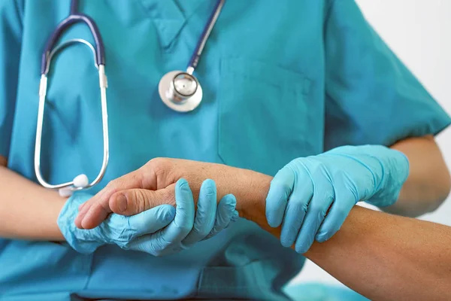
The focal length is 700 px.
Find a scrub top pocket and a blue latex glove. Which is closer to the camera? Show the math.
Scrub top pocket: pixel (263, 115), depth ≈ 80.7 cm
Blue latex glove: pixel (152, 223), depth ≈ 62.6 cm
Comparison: 62.6 < 80.7
Answer: blue latex glove
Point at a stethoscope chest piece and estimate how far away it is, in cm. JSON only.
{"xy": [180, 91], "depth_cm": 74.5}
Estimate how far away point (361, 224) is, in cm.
69.4
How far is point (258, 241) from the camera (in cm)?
78.8
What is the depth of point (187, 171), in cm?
66.2
